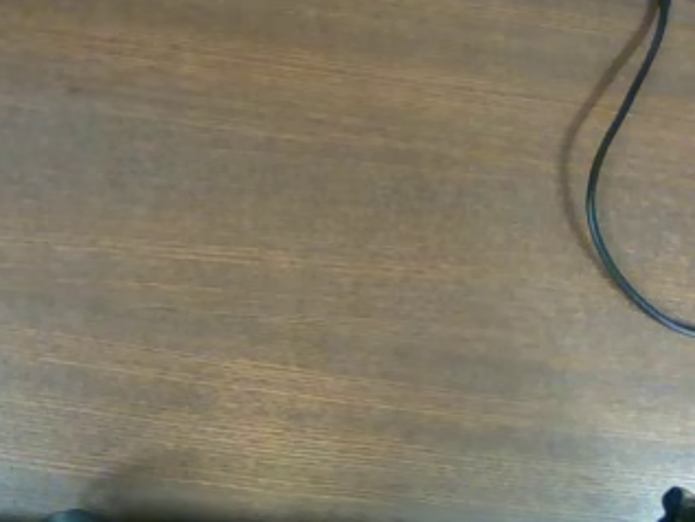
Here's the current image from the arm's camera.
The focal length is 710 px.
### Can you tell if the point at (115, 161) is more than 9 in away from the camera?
yes

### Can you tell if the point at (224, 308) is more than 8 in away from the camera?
yes

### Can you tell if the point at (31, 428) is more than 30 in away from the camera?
no

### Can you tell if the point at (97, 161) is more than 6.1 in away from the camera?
yes

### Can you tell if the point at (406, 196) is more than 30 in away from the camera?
no

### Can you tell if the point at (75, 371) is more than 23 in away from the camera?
no

